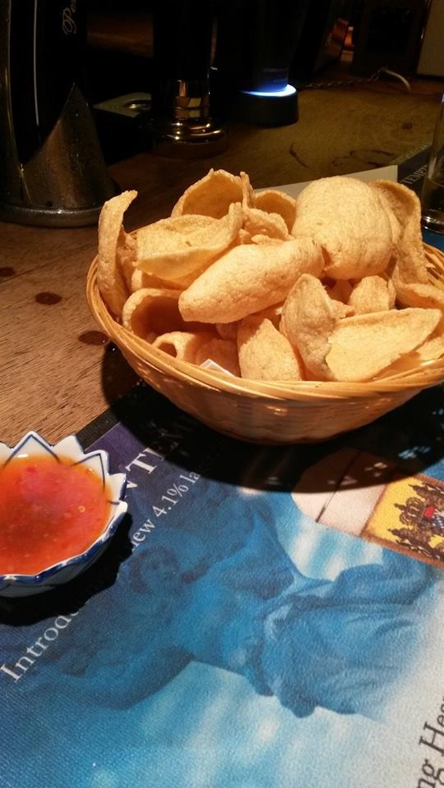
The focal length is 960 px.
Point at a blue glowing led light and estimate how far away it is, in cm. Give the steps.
Pixel: (272, 93)
Opposite edges: (241, 92), (295, 91)
Size in pixels = √((295 - 241)² + (92 - 91)²) = 54 px
True size ≈ 7.9 cm
Distance = focal length × true size / size in pixels = 960 × 7.9 / 54 = 140.4 cm
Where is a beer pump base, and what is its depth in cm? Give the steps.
Pixel: (268, 107)
Opposite edges: (235, 107), (297, 106)
Size in pixels = √((297 - 235)² + (107 - 106)²) = 62 px
True size ≈ 8.9 cm
Distance = focal length × true size / size in pixels = 960 × 8.9 / 62 = 137.8 cm
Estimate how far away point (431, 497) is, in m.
0.796
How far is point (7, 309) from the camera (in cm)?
94.1
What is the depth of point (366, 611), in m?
0.735
